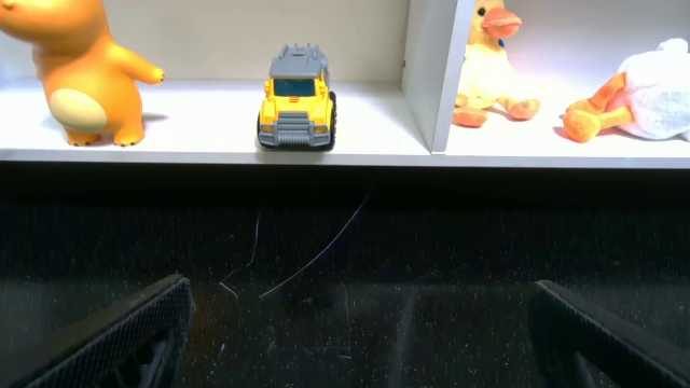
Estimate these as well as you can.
The point at (x=17, y=343) nearer to the lens than the point at (x=643, y=116)?
[A] No
[B] Yes

B

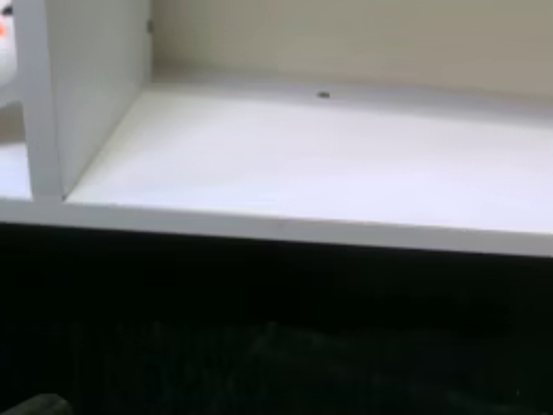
The point at (x=392, y=311) nearer to the lens than the point at (x=241, y=233)?
[A] Yes
[B] No

B

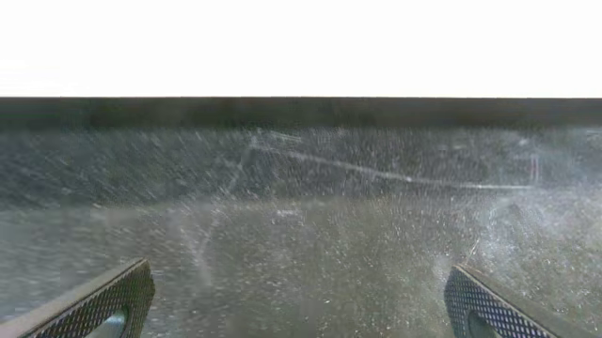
The point at (x=560, y=265) nearer to the lens than the point at (x=52, y=310)?
[A] Yes
[B] No

B

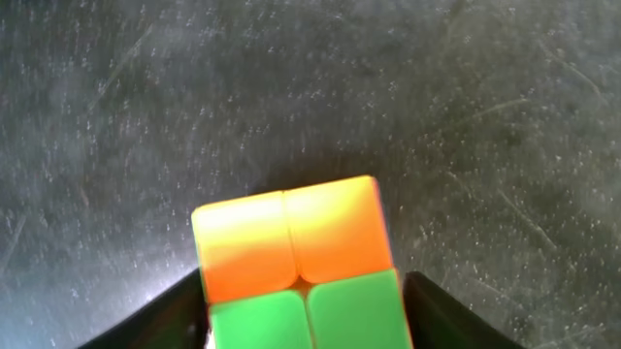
The point at (x=237, y=268) nearer to the lens than the point at (x=246, y=76)?
[A] No
[B] Yes

B

